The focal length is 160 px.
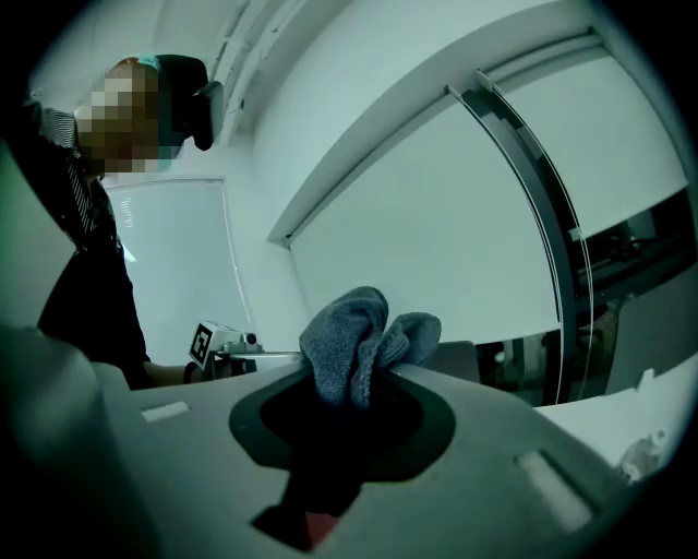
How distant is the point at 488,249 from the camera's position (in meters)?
0.39

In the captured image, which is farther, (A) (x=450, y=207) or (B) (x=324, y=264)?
(B) (x=324, y=264)

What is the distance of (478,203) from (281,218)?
920 millimetres

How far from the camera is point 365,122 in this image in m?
0.44

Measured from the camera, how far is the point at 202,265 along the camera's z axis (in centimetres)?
80.1

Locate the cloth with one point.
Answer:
(356, 340)

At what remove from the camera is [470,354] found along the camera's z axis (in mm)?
332

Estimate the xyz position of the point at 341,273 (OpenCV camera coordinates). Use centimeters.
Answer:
(-3.5, -1.4, 82.0)

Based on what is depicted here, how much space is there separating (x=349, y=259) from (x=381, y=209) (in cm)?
27.2

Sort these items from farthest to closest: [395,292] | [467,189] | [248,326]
1. [248,326]
2. [395,292]
3. [467,189]

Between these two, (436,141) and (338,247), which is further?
(338,247)

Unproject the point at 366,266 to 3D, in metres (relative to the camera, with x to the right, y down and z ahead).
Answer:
(0.078, -0.040, 0.707)

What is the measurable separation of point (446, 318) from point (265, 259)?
106.9cm

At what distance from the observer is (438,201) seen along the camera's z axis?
45.7 centimetres

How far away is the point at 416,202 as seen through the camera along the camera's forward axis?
0.51 m

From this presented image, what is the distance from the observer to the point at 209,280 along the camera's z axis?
816 mm

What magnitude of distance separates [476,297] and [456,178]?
36.9 centimetres

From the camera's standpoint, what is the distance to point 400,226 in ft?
1.85
